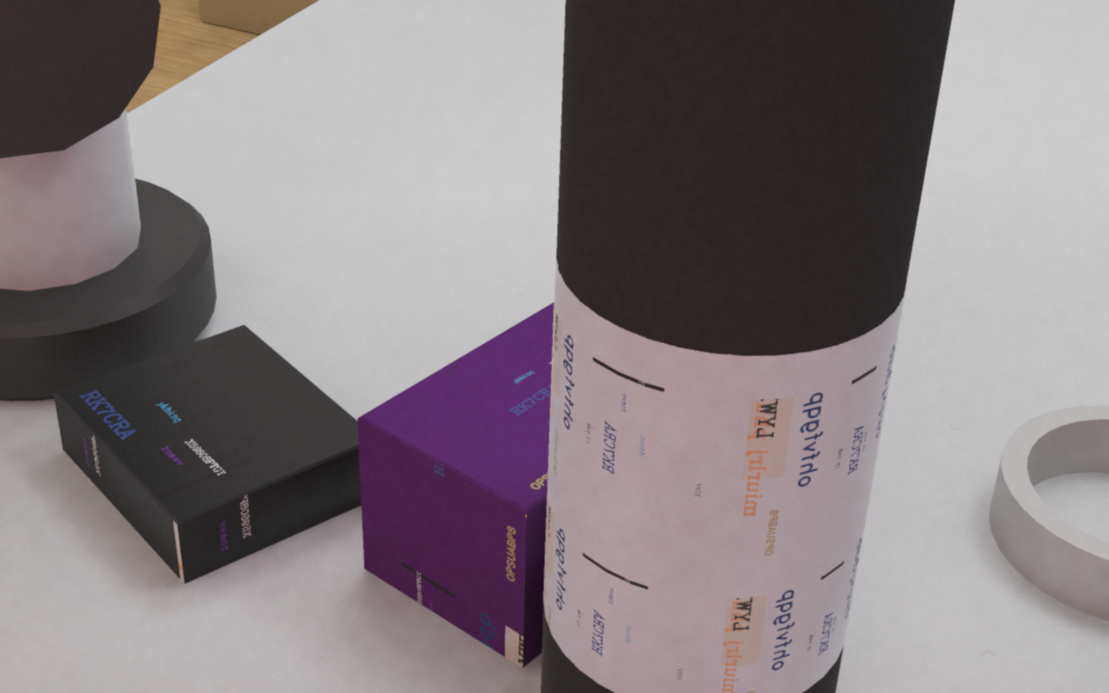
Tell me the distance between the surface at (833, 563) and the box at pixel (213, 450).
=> 0.228 m
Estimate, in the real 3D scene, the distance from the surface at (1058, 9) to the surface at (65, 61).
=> 0.660 m
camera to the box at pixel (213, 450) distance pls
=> 0.548 m
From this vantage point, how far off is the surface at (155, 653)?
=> 0.503 m
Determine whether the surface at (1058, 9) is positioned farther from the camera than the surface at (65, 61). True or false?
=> true
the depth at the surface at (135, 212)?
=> 0.644 m
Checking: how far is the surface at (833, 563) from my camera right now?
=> 0.420 m
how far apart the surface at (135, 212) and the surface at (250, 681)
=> 0.229 m
